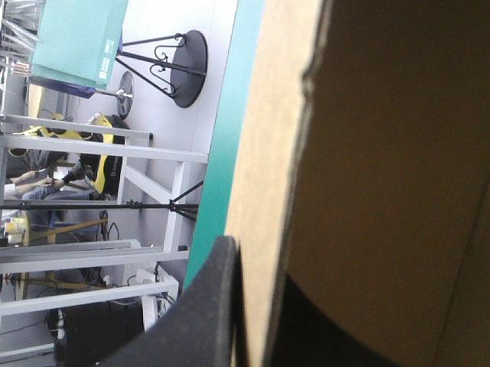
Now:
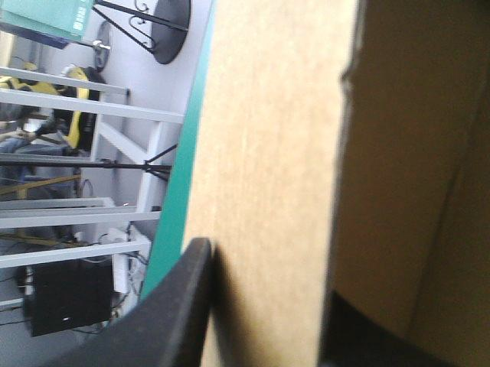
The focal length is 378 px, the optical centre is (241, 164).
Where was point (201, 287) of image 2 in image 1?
on the gripper
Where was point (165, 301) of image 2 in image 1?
on the gripper
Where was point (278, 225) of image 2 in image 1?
moved
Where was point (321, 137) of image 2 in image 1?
moved
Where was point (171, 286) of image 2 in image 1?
on the gripper
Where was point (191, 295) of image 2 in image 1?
on the gripper
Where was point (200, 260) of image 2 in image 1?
on the gripper
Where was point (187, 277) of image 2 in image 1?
on the gripper
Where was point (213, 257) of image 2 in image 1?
on the gripper
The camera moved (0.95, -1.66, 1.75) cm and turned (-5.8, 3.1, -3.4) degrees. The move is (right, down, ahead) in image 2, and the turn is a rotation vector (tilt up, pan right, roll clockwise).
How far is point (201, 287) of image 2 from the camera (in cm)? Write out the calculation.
Match in image 1: it moves with the camera, so can't triangulate
Depth by eye ≈ 8.7 cm
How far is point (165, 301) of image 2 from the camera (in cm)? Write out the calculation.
Match in image 1: it moves with the camera, so can't triangulate
Depth by eye ≈ 7.9 cm
